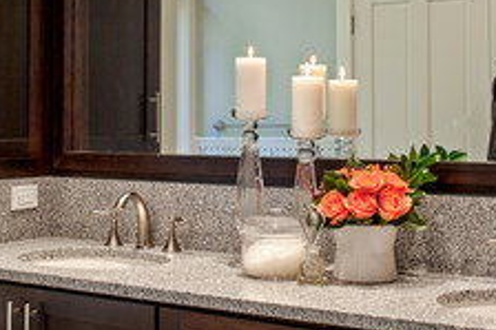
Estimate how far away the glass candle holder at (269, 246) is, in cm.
229.7
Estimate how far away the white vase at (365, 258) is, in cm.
220.5
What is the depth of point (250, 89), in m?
2.61
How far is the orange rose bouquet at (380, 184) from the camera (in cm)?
220.7
